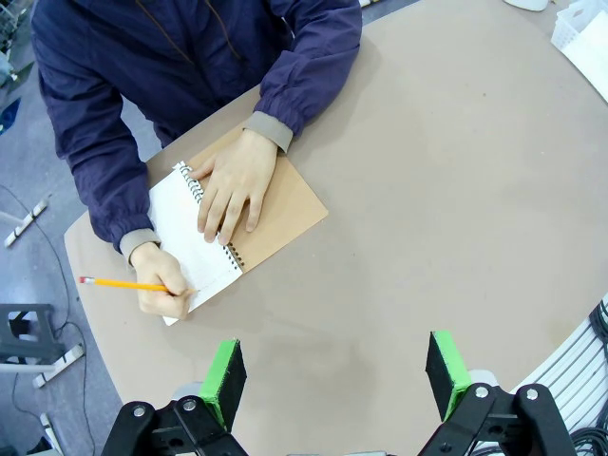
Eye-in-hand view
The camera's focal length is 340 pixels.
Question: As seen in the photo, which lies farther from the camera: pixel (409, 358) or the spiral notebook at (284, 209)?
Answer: Depth comparison of pixel (409, 358) and the spiral notebook at (284, 209): the farther is the spiral notebook at (284, 209).

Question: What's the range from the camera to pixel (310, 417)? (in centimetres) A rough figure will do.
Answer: Along the camera's viewing axis, pixel (310, 417) is 40 centimeters out.

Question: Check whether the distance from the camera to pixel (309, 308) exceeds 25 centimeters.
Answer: yes

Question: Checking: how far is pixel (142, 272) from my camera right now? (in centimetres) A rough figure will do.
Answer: Measured from the camera, pixel (142, 272) is 43 centimeters away.

